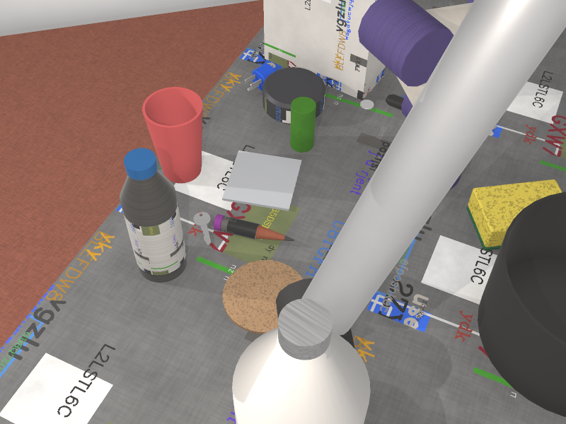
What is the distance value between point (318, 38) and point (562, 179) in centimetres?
36.5

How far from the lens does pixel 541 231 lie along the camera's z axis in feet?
2.42

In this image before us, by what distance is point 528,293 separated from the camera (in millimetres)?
751

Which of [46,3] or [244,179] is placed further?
[244,179]

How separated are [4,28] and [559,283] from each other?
2.058 feet

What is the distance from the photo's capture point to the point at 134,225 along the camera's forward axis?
68.7cm

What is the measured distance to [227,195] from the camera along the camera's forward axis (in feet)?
2.75

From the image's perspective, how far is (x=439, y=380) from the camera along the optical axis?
689 millimetres

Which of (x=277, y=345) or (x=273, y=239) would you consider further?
(x=273, y=239)

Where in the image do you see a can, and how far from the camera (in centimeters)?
(290, 89), 91.6 centimeters

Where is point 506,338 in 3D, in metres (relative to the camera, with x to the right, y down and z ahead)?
(0.214, 0.122, 0.655)

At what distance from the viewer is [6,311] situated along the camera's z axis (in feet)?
5.46

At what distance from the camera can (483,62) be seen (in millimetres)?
342

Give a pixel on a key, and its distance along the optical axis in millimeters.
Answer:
(203, 225), 809 millimeters

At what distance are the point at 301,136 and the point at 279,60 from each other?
18.0 cm

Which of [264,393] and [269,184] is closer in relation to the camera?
[264,393]

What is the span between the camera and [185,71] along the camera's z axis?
7.371ft

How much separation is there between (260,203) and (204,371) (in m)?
0.23

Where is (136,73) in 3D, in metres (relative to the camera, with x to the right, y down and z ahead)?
(-0.477, -0.452, 2.236)
